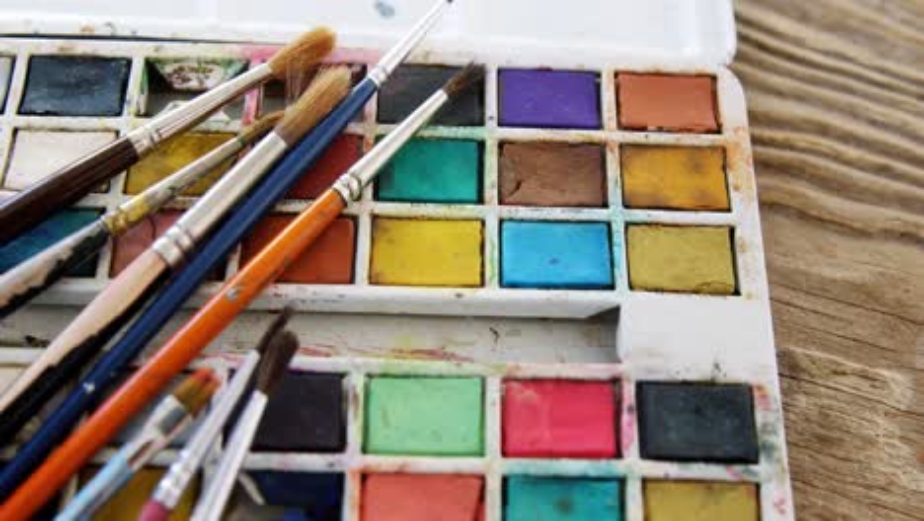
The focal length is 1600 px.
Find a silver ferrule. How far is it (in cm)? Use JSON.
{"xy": [204, 437], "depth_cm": 25.0}
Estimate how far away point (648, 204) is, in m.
0.282
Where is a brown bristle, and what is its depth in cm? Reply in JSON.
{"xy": [314, 103], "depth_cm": 27.9}
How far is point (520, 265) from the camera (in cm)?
27.5
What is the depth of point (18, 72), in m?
0.287
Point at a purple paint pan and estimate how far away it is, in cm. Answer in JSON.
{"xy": [549, 99], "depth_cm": 29.1}
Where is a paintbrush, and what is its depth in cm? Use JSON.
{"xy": [295, 239], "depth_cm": 26.8}
